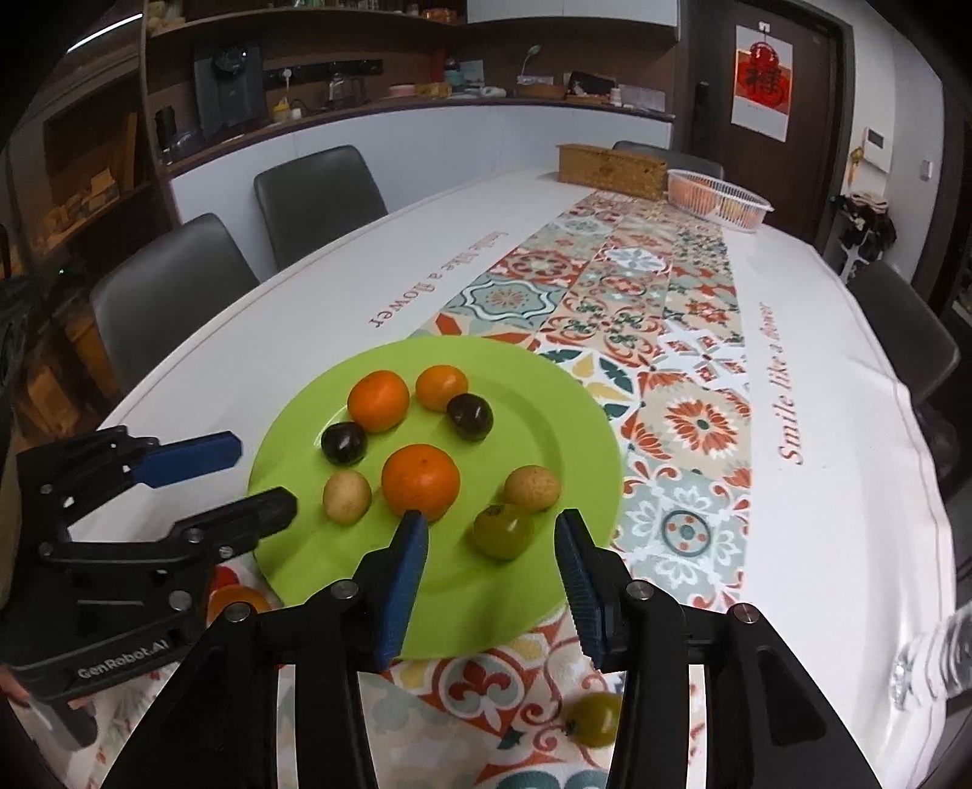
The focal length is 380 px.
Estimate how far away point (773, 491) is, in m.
0.20
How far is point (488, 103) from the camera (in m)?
1.37
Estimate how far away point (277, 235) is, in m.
0.76
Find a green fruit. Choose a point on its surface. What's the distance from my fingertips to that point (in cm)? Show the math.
Where the fingertips would meet: at (494, 521), depth ≈ 12.9 cm
Green fruit: at (503, 530), depth ≈ 16.6 cm
Forward = object depth - fingertip depth = 16.6 - 12.9 = 3.7 cm
Right of the fingertips ≈ 0.4 cm
Down from the fingertips ≈ 1.5 cm
Straight-line distance = √(forward² + right² + down²) = √(3.7² + 0.4² + 1.5²) = 4.0 cm
